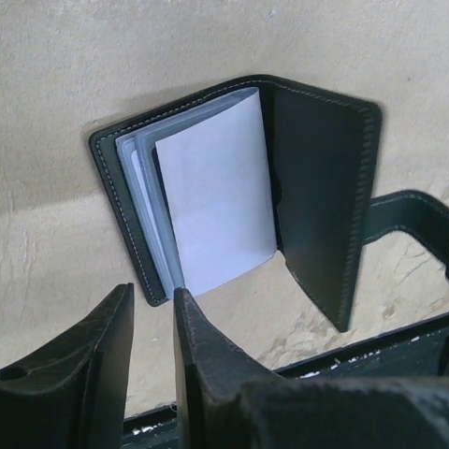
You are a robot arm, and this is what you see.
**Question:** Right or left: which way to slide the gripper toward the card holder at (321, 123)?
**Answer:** Right.

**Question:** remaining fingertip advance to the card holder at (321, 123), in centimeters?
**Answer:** 5cm.

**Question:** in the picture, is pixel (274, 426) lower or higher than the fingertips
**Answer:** Lower.

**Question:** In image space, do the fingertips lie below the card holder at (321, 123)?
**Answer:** Yes.

